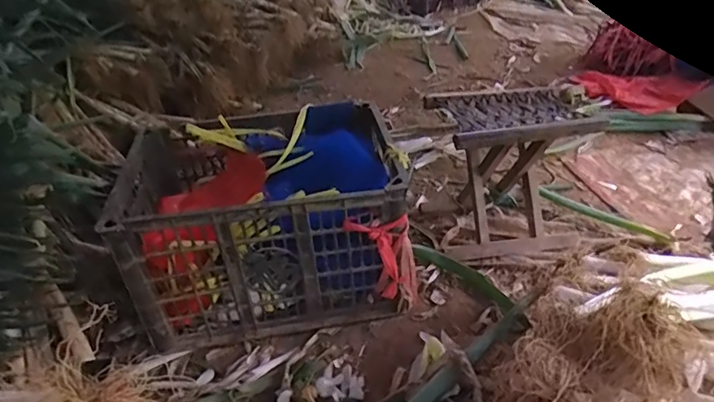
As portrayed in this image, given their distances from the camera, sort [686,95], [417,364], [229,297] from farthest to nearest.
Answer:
[686,95], [229,297], [417,364]

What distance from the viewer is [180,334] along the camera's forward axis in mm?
902

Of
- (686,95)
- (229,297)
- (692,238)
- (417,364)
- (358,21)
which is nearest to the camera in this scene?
(417,364)

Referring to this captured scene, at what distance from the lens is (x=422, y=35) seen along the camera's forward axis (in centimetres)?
217.9

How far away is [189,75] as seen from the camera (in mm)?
1553

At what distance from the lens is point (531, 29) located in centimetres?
226.2

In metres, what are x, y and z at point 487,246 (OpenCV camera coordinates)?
(0.274, 0.095, 1.056)

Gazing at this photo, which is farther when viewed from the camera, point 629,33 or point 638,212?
point 629,33

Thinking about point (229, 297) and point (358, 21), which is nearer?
point (229, 297)

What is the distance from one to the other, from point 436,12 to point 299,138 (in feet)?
5.488

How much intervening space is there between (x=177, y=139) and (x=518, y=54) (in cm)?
143.0

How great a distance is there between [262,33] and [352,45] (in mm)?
472

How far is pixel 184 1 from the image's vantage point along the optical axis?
1.628 m

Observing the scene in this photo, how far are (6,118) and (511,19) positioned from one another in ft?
7.126

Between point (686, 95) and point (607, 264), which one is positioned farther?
point (686, 95)

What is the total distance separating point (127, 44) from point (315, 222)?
3.113ft

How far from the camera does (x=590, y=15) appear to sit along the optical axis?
228.3cm

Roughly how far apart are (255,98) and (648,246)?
1243 mm

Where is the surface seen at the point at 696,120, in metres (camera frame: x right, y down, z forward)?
(0.943, -0.225, 1.397)

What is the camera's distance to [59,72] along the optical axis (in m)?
1.118

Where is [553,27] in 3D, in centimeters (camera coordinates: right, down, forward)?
(88.8, -78.5, 227.2)

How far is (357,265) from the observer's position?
0.880 metres

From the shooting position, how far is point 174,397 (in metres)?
0.819
